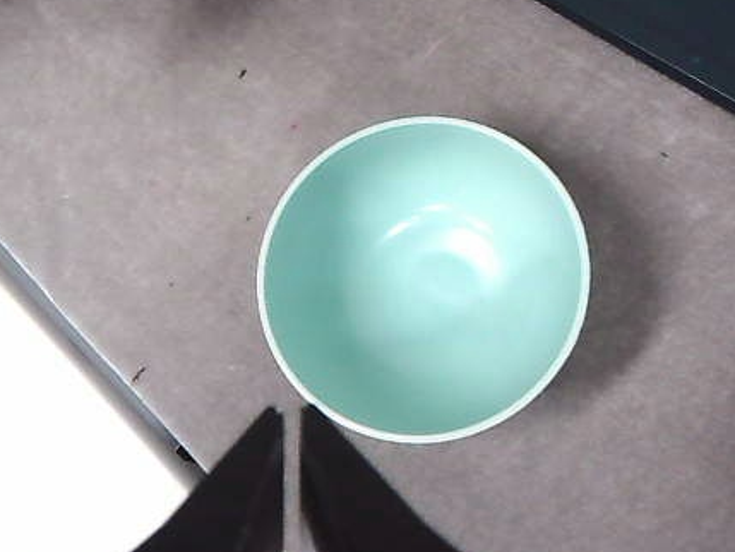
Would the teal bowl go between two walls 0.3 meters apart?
Yes.
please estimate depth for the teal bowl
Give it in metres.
0.334 meters.
